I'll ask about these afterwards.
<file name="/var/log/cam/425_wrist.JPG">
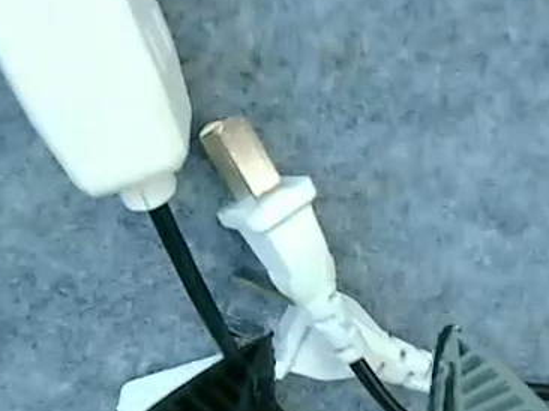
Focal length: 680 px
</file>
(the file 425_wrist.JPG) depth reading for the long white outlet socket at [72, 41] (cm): 10
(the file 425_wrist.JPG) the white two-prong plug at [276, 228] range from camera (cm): 13
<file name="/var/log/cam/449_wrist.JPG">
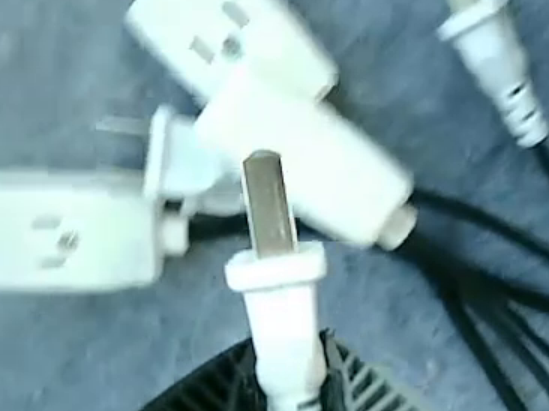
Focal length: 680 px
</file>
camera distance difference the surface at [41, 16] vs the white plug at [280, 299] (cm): 7
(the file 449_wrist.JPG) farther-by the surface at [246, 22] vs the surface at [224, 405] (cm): 6
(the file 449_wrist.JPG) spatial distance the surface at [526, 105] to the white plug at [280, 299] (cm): 10
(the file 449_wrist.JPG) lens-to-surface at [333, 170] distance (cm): 15
